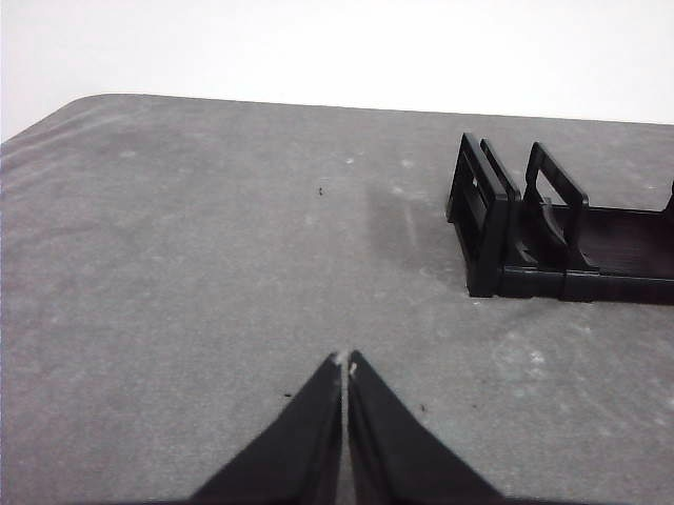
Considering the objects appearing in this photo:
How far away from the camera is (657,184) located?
52.4 cm

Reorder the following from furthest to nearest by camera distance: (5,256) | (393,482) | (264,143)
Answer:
(264,143) > (5,256) > (393,482)

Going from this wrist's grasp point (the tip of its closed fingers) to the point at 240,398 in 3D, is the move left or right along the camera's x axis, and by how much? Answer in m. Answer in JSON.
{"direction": "left", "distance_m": 0.056}

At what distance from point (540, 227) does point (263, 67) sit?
0.472m

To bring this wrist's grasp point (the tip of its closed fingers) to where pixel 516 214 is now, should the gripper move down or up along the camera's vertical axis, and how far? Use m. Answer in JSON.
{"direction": "up", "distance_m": 0.055}

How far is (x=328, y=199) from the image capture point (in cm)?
45.4

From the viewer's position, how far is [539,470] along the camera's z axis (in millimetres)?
228

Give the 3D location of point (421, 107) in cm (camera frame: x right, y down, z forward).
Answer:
(11.3, -21.6, 70.9)

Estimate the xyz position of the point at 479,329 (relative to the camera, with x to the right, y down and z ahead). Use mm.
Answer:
(87, 49, 309)

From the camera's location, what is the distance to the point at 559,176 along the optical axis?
13.98 inches

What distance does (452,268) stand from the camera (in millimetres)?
367

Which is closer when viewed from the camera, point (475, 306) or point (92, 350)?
point (92, 350)

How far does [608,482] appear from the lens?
224mm

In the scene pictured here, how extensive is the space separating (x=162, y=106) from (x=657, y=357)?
0.633 meters

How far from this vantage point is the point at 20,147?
0.521 meters

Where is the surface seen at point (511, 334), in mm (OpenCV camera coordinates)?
(107, 52, 308)

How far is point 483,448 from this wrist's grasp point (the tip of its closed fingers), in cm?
14.7

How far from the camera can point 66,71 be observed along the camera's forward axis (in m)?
0.687

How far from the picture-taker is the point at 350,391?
107mm

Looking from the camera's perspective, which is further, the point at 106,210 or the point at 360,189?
the point at 360,189

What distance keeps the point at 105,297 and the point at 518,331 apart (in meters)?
0.272

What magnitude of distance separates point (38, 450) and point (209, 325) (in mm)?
107

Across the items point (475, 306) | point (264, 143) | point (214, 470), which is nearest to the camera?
point (214, 470)

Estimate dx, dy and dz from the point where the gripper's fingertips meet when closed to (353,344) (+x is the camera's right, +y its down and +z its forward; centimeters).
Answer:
(0.4, 2.6, 16.9)

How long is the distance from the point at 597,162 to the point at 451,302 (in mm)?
358

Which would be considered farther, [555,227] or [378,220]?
[378,220]

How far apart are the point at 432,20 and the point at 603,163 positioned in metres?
0.291
